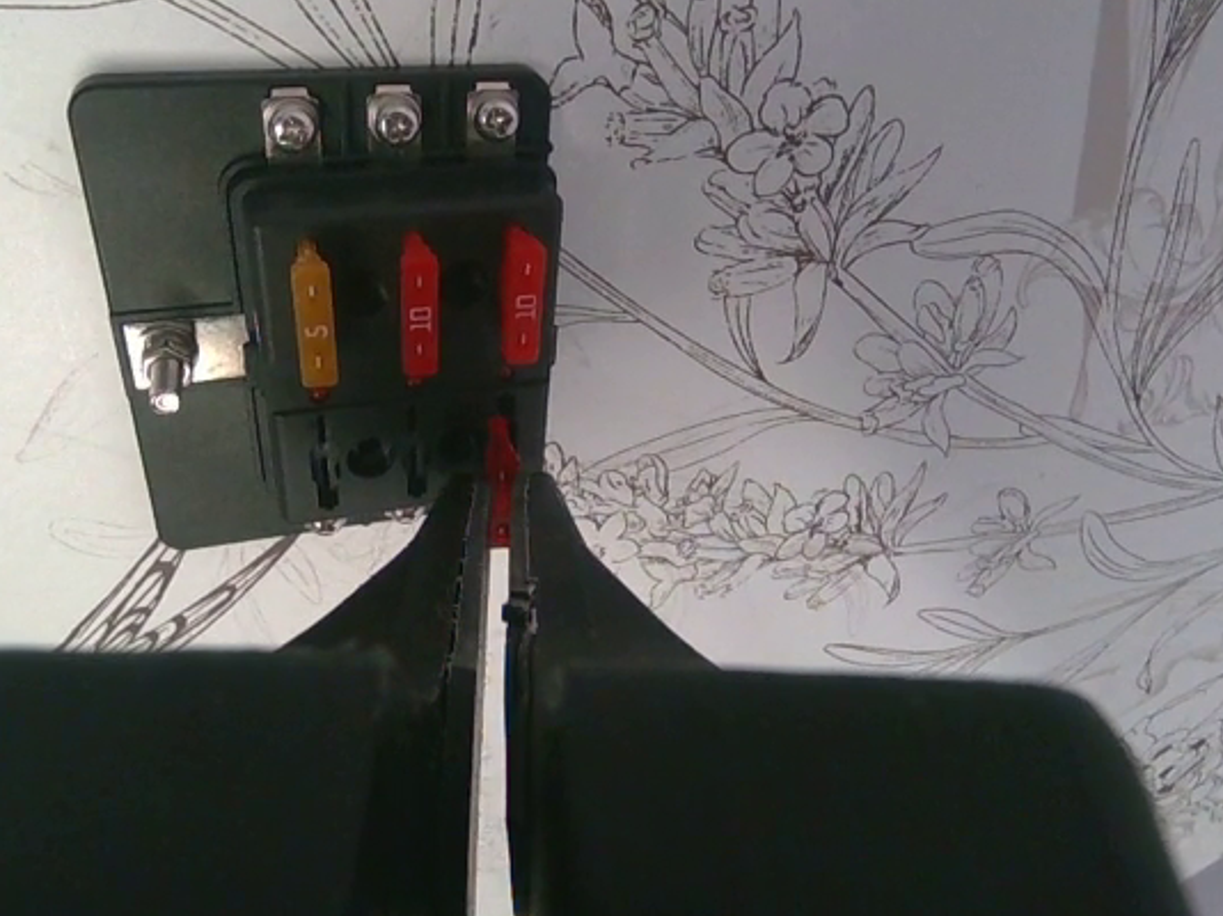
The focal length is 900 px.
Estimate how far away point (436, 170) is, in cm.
13.5
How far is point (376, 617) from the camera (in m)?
0.09
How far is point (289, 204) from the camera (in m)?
0.13
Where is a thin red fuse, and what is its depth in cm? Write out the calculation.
Position in the image: (417, 262)
Edges: (419, 234), (419, 383)
Span in the image = 383 - 234 = 149 px
Real span ≈ 2.3 cm
Depth = focal length · real span / span in the image = 900 · 2.3 / 149 = 13.9 cm
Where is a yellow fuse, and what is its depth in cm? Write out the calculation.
Position in the image: (310, 273)
Edges: (307, 241), (321, 391)
Span in the image = √((321 - 307)² + (391 - 241)²) = 151 px
Real span ≈ 2.3 cm
Depth = focal length · real span / span in the image = 900 · 2.3 / 151 = 13.7 cm
